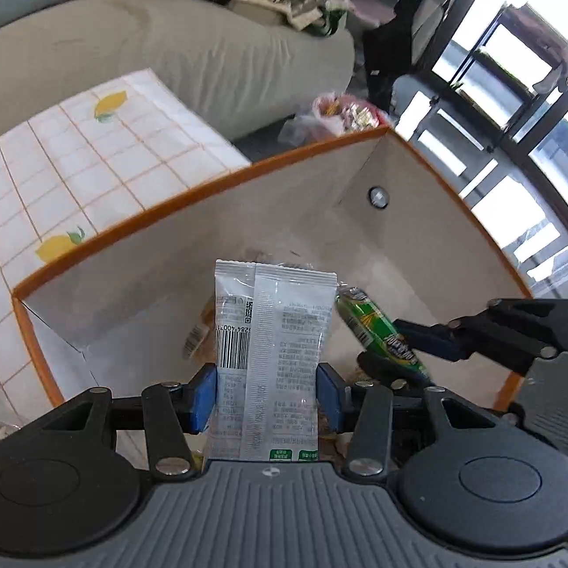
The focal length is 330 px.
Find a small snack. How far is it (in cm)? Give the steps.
Location: (362, 315)
Endpoints: (364, 347), (393, 324)
Span in the image = sqrt((393 - 364)**2 + (347 - 324)**2) = 37 px
Actual span ~ 2.2 cm
Depth = focal length * actual span / span in the image = 330 * 2.2 / 37 = 19.6 cm
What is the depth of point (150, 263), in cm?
18.9
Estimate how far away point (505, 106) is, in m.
1.276
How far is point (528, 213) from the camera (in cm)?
143.7
